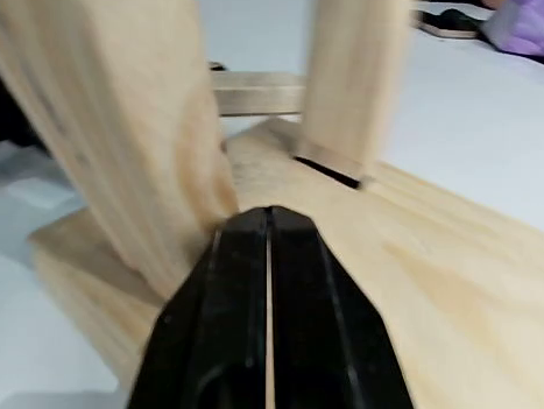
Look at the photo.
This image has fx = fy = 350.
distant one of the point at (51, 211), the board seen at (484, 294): The point at (51, 211).
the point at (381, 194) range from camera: 16.1 centimeters.
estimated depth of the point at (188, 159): 8.4 centimeters.
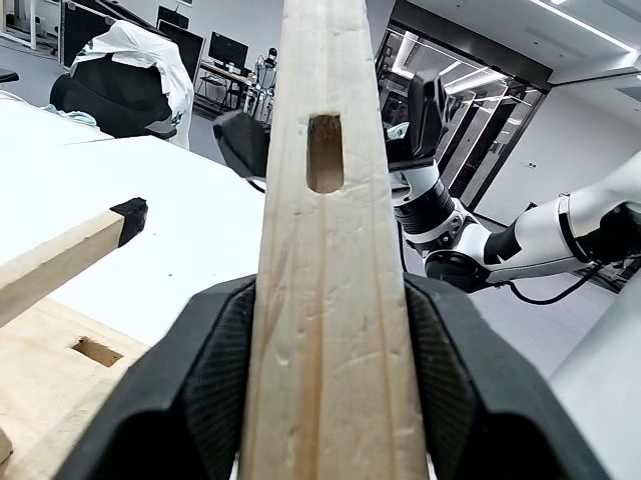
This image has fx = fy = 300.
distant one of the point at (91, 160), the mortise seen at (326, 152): The point at (91, 160).
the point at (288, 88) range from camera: 10.7 centimeters.
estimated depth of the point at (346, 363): 7.1 centimeters.
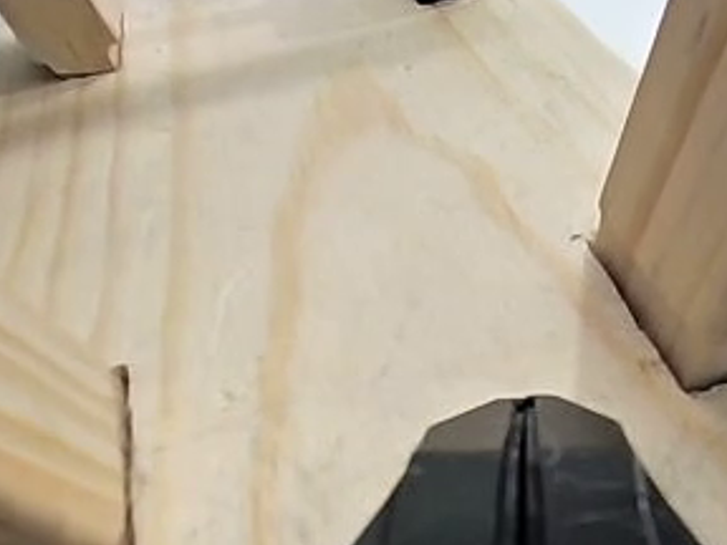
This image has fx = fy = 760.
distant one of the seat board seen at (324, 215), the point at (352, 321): The seat board seen at (324, 215).
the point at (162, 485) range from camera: 10.9 centimeters.
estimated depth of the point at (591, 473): 7.1 centimeters.
